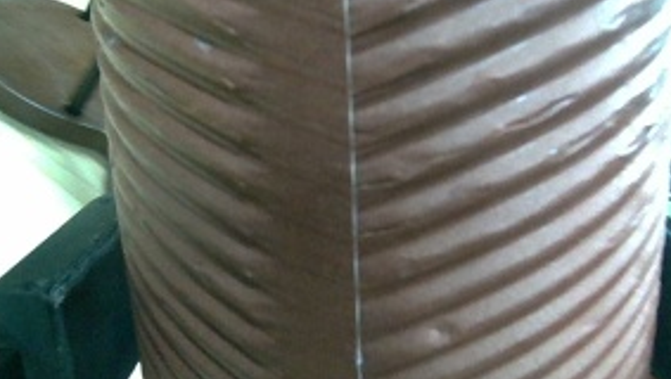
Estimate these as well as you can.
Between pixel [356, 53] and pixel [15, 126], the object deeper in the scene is pixel [15, 126].
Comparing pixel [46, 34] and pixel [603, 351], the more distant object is pixel [46, 34].
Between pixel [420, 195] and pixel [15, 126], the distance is 21 centimeters.
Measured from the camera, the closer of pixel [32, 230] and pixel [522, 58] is pixel [522, 58].
